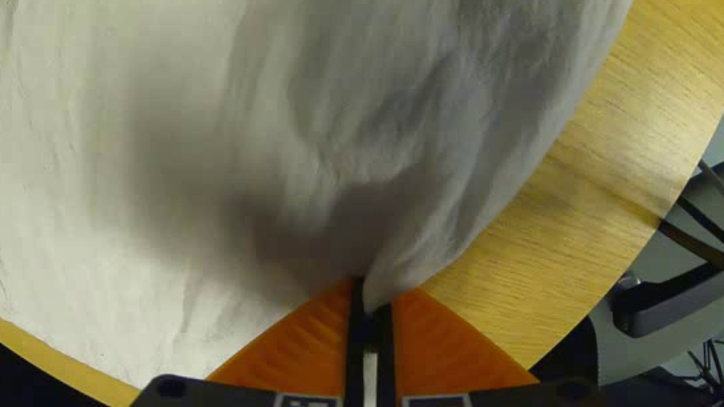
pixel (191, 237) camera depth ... 5.2 inches
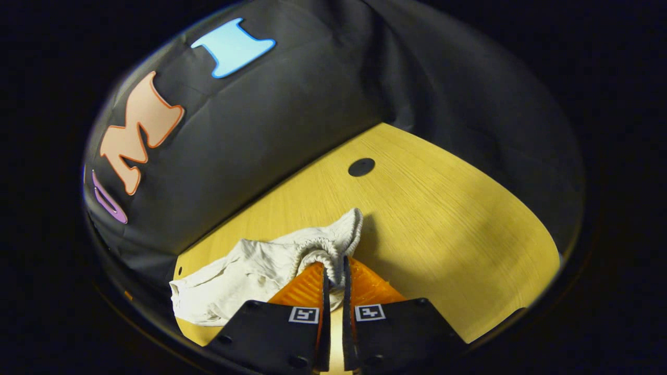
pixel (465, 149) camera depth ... 14.9 inches
